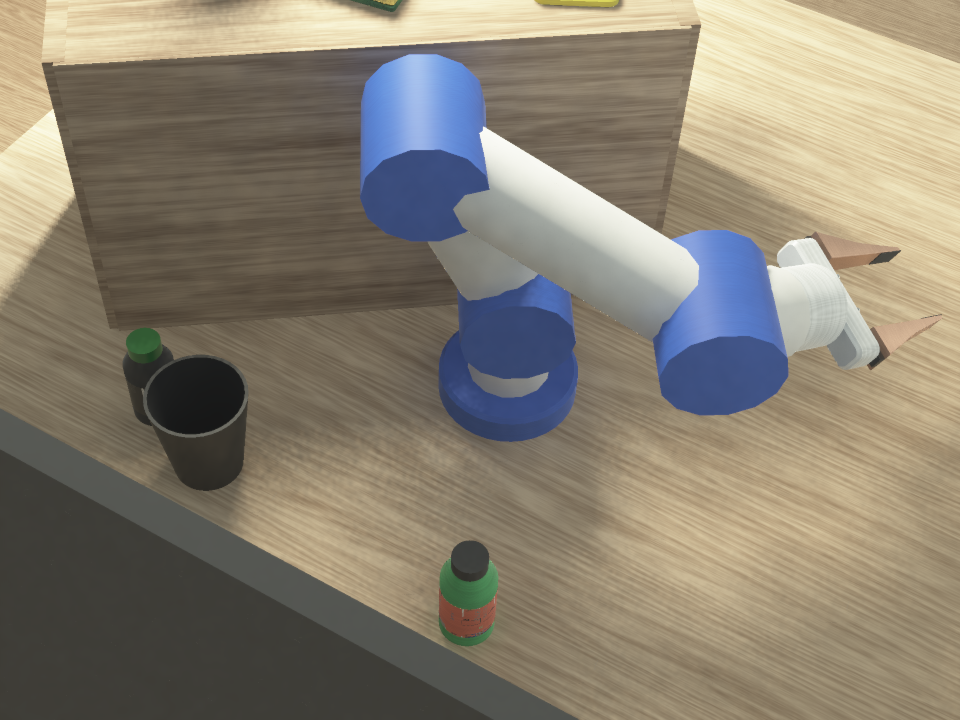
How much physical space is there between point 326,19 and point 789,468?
1.884ft

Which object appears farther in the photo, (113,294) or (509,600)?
(113,294)

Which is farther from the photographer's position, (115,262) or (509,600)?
(115,262)

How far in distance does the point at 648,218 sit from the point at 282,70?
0.39 meters

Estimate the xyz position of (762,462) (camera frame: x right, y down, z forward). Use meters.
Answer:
(0.259, 0.094, 1.328)

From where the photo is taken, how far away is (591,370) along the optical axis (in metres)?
1.39

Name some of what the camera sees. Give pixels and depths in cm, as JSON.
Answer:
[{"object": "bottle", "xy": [468, 594], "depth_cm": 114.1}]

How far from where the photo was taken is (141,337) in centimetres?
127.2

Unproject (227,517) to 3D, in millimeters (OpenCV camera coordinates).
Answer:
(-222, 138, 1272)

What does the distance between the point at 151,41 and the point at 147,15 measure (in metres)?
0.03

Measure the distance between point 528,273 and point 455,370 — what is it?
0.16 m

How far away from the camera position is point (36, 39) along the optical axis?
262.9 cm

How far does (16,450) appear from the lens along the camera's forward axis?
74.3 centimetres

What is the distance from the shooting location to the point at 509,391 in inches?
51.74

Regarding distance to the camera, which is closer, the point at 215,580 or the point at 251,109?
the point at 215,580

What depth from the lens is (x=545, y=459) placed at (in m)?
1.32

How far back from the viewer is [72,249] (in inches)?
57.64

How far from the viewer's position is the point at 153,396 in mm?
1243
